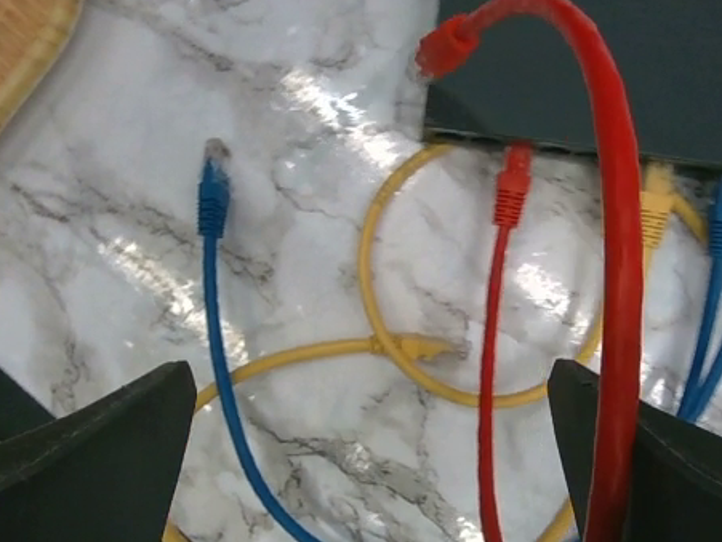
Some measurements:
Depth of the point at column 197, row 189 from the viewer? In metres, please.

It's roughly 0.269 metres from the lens.

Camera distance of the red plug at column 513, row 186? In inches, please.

9.9 inches from the camera.

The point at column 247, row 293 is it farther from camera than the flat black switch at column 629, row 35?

Yep

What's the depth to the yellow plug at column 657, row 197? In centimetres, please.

It's about 25.0 centimetres away.

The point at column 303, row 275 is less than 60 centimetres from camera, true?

Yep

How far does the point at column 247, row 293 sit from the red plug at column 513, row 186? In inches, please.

roughly 4.9 inches

